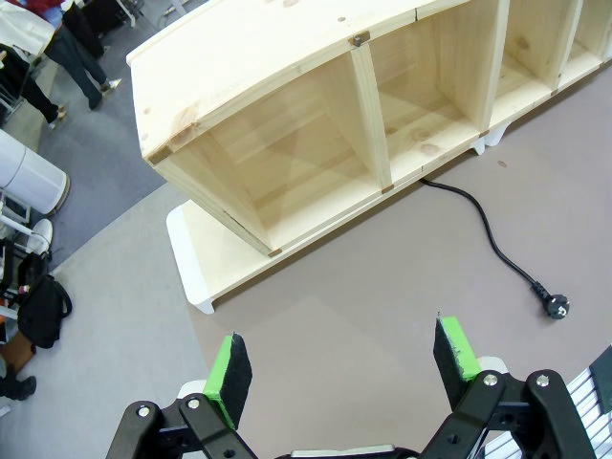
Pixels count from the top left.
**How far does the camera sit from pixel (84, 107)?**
About 264.4cm.

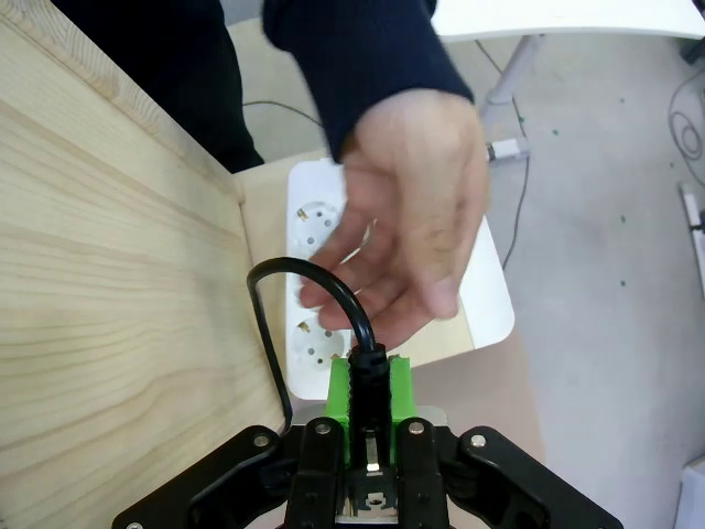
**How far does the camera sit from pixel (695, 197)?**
About 127.2cm.

